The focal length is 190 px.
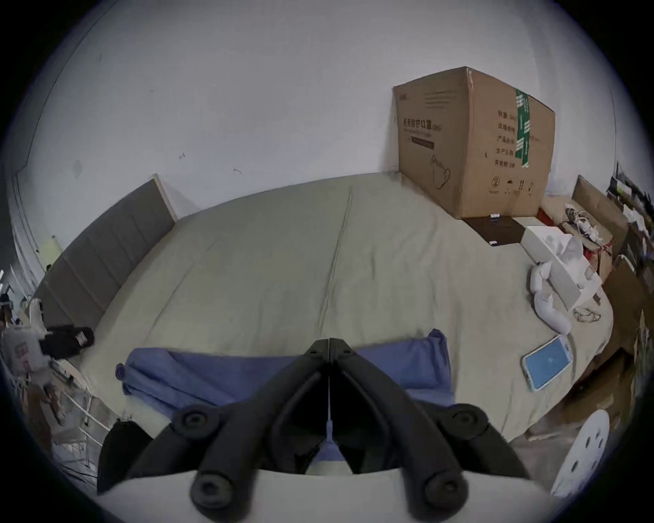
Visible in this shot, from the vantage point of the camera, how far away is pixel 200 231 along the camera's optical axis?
31.26 inches

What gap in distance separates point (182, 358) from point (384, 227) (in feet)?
2.034

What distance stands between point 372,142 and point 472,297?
932mm

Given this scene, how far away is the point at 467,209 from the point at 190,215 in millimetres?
1498

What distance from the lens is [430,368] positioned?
0.750 ft

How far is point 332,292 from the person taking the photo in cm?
39.4

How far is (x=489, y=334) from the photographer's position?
0.831 ft

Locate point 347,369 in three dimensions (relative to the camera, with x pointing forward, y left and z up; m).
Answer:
(0.076, -0.009, -0.047)

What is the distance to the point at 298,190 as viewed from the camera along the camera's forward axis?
93.9 cm

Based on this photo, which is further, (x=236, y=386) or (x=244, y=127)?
(x=244, y=127)

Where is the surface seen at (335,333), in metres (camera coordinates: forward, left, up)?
(0.322, -0.014, -0.125)

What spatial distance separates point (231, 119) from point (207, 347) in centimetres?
107.0

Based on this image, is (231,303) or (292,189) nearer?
(231,303)

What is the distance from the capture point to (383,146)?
921mm

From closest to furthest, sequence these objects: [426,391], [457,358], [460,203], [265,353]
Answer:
[426,391]
[457,358]
[265,353]
[460,203]

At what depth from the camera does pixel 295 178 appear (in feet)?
3.353

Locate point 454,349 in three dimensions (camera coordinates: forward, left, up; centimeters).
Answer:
(25.5, -21.4, -14.6)

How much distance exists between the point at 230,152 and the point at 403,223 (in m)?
0.977

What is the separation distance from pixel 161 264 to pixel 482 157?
124.8cm

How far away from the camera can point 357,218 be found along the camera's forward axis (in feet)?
2.005

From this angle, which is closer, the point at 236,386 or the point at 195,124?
the point at 236,386

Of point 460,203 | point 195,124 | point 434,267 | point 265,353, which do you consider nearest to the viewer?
point 265,353

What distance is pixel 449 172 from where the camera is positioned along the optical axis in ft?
1.731
